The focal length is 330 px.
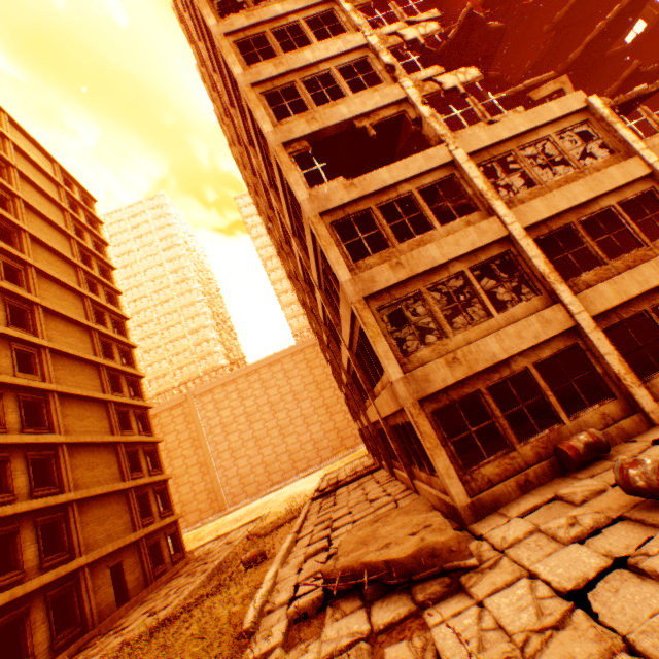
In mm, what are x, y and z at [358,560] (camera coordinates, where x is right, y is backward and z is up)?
(575, -6457, -4530)

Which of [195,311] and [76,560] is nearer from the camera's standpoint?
[76,560]

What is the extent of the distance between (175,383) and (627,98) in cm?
6788

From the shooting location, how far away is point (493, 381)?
8.22 meters

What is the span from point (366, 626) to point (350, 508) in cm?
896

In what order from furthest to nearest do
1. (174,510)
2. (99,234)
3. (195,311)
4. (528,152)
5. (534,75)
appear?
(195,311) → (99,234) → (174,510) → (534,75) → (528,152)

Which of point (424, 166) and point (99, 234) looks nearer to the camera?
point (424, 166)

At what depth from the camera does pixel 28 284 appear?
20938 mm

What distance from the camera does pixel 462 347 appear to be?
8398mm

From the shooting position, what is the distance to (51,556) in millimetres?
15109

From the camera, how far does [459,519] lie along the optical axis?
7520mm

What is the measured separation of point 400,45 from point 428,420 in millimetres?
13451

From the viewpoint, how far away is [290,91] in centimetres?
1270

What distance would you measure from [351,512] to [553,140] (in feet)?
49.3

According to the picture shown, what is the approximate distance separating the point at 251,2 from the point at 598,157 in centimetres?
1588

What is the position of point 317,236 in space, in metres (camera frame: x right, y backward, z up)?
(-0.35, -9.62, 2.72)

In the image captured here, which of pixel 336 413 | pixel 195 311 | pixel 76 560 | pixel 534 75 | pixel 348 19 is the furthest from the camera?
pixel 195 311

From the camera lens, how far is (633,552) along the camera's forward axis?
402 centimetres

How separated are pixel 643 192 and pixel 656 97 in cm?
1559

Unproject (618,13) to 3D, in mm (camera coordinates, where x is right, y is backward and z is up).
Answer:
(13758, -15695, 15033)

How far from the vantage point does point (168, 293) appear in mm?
69688

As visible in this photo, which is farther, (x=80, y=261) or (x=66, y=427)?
(x=80, y=261)

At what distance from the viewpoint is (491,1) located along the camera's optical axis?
62.3 feet
